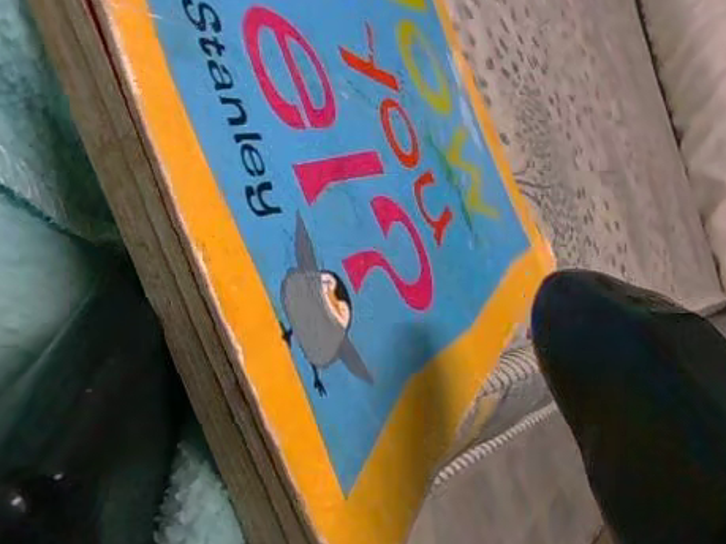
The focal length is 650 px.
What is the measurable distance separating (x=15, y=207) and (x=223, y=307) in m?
0.031

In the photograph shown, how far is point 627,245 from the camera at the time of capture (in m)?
0.438

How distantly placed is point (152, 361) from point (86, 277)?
19mm

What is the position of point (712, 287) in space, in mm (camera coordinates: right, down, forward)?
(424, 18, 805)

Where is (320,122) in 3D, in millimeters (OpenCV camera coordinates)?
(-8, -27, 116)

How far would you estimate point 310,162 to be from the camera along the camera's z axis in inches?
4.23

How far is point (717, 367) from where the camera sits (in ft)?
0.227

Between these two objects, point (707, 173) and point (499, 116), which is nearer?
point (499, 116)

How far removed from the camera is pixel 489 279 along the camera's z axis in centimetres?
17.2

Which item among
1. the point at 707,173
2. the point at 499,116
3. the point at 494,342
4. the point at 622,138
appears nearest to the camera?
the point at 494,342

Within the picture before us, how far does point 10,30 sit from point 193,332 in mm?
44

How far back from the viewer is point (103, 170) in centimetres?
7.7

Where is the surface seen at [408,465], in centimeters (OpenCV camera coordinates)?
(0.7, 3.0, 10.0)

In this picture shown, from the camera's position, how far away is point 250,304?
78mm

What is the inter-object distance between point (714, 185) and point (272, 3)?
882 millimetres

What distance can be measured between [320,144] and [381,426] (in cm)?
4.9

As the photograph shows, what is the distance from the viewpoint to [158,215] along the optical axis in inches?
2.94

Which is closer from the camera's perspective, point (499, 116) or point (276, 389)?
point (276, 389)

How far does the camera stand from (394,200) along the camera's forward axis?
0.438 ft

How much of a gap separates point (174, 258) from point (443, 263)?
0.270 feet

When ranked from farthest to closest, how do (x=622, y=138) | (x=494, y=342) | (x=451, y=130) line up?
1. (x=622, y=138)
2. (x=451, y=130)
3. (x=494, y=342)

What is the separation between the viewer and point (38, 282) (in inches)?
3.14

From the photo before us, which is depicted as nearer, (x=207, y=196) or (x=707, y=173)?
(x=207, y=196)
